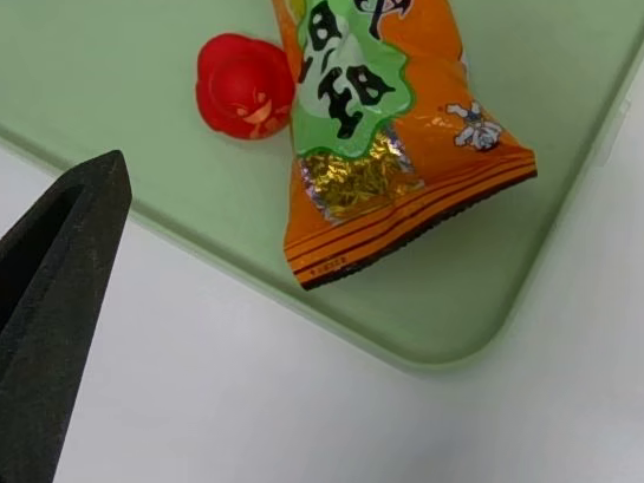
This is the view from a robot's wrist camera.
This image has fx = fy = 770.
### 140 mm — is the surface at (578, 103) closer than that to the camera? (Y/N)
N

### Can you tell how far the surface at (447, 233) is from the camera, in mm?
322

### The surface at (200, 475) — depth, in mm?
334

